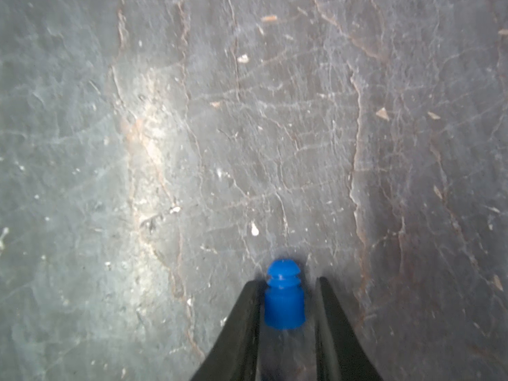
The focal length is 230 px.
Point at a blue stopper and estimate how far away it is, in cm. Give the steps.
Pixel: (285, 295)
Edge pixels: (265, 294), (303, 294)
Apparent size = 303 - 265 = 38 px
Real size ≈ 1.6 cm
Distance = focal length × real size / apparent size = 230 × 1.6 / 38 = 9.7 cm
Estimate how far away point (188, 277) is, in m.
0.10
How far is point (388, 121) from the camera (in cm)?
10.8
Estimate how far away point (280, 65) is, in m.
0.11
